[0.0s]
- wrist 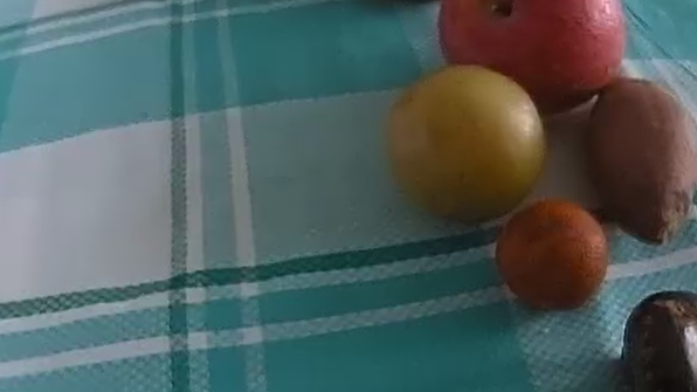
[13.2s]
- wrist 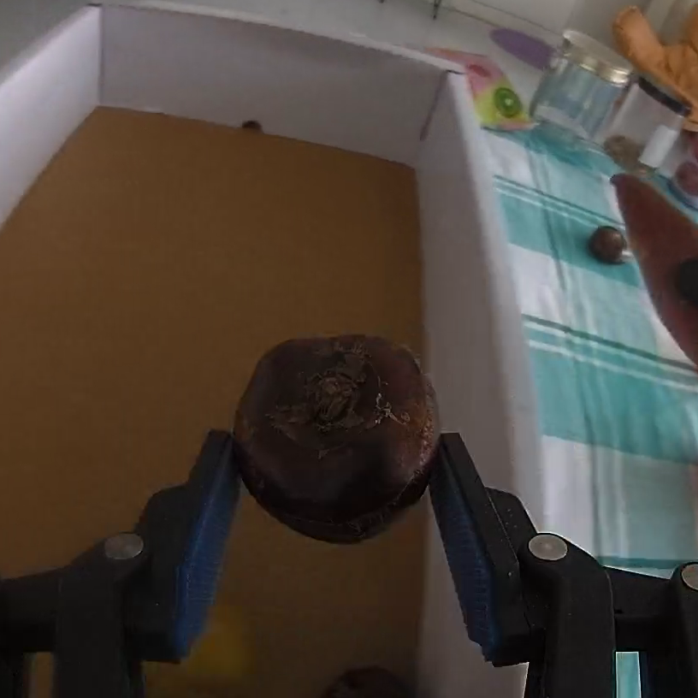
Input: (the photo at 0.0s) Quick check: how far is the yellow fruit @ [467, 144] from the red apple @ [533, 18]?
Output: 2 in.
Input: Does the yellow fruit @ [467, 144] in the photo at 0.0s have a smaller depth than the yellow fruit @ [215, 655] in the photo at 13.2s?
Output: No.
